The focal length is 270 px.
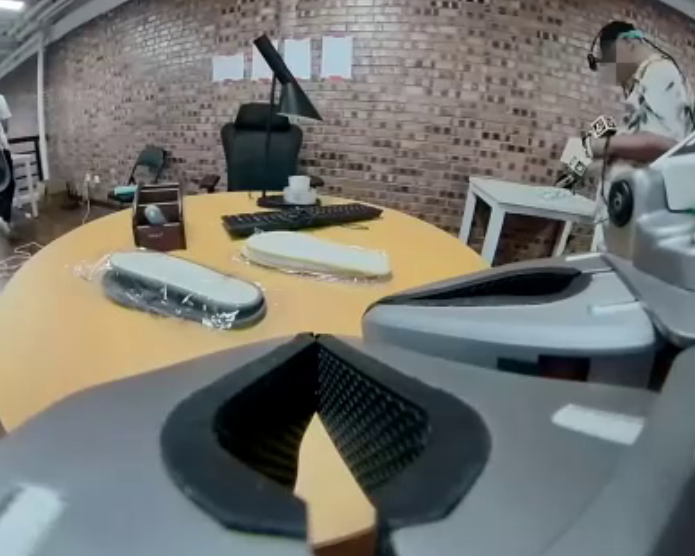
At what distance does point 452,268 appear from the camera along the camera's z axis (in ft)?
1.801

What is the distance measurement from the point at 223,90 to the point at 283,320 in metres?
2.158

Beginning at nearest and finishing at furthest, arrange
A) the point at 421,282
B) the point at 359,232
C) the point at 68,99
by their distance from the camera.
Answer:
the point at 421,282 → the point at 359,232 → the point at 68,99

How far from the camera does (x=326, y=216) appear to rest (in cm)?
68.4

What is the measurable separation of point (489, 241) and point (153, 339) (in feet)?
4.773

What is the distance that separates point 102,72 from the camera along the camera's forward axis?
1627 millimetres

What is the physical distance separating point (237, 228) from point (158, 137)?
7.724 ft

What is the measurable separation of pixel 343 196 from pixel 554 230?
1.596 metres

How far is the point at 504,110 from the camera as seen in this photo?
144.3 cm

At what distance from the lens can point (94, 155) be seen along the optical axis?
7.092 feet

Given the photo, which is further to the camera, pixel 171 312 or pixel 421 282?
pixel 421 282

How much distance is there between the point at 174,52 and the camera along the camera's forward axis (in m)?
1.494

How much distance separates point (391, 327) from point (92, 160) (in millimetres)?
3961

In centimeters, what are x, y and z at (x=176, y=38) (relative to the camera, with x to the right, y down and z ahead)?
(-145.1, -198.3, 142.5)

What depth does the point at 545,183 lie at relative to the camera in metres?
1.632

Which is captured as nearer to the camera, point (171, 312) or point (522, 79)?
point (171, 312)

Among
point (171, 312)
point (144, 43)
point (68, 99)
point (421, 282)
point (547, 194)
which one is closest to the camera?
point (171, 312)

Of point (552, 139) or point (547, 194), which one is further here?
point (552, 139)

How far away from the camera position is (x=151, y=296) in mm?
338

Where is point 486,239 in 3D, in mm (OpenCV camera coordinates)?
(726, -174, 1355)

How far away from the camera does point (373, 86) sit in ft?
4.922

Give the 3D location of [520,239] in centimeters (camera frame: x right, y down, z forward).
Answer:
(127.4, -22.6, 185.3)

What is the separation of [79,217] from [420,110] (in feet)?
12.344
